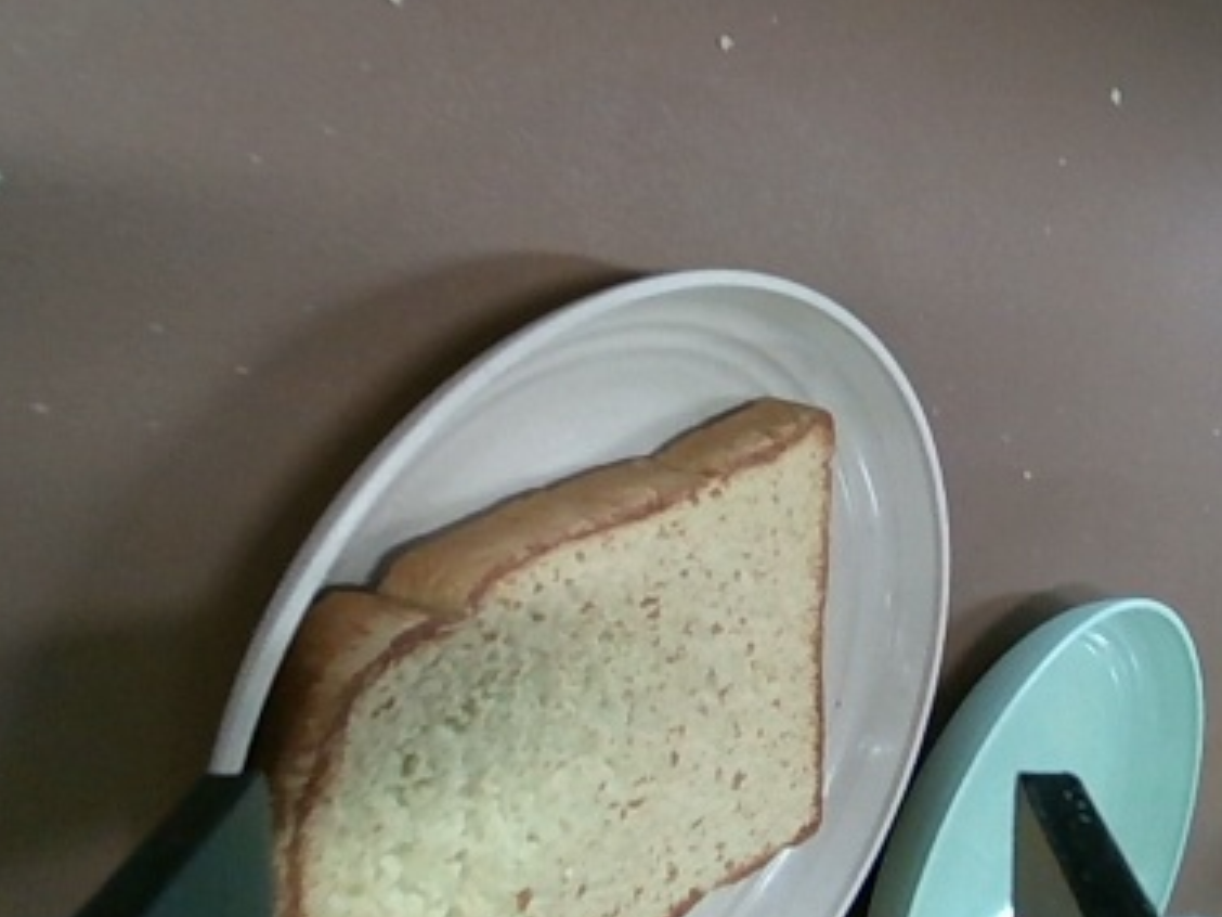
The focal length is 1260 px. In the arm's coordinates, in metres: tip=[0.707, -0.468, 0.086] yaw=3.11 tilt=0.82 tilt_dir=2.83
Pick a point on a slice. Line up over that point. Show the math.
Slice: at (537, 739)
Where the gripper would land: (352, 606)
Offset right in the picture ≈ 0.034 m
Offset up in the picture ≈ -0.042 m
Picture right, in the arm's axes = (cos(yaw), sin(yaw)) = (cos(3.11), sin(3.11)) = (-1.000, 0.032)
Picture up, in the arm's axes = (-sin(yaw), cos(yaw)) = (-0.032, -1.000)
Move = offset right · picture right + offset up · picture up = 0.034 · (-1.000, 0.032) + (-0.042) · (-0.032, -1.000) = (-0.033, 0.043) m
Target = tip + move = (0.707, -0.468) + (-0.033, 0.043) = (0.674, -0.425) m
Length of the move = √((-0.033)² + 0.043²) = 0.054 m
Lined up already (within 0.02 m)? 0.054 ≥ 0.02, so no
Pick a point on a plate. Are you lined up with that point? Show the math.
Plate: at (654, 356)
Where the gripper would land: (352, 606)
Offset right in the picture ≈ 0.078 m
Offset up in the picture ≈ 0.024 m
Picture right, in the arm's axes = (cos(yaw), sin(yaw)) = (cos(3.11), sin(3.11)) = (-1.000, 0.032)
Picture up, in the arm's axes = (-sin(yaw), cos(yaw)) = (-0.032, -1.000)
Move = offset right · picture right + offset up · picture up = 0.078 · (-1.000, 0.032) + 0.024 · (-0.032, -1.000) = (-0.079, -0.022) m
Target = tip + move = (0.707, -0.468) + (-0.079, -0.022) = (0.628, -0.490) m
Length of the move = √((-0.079)² + (-0.022)²) = 0.082 m
Lined up (within 0.02 m)? 0.082 ≥ 0.02, so no
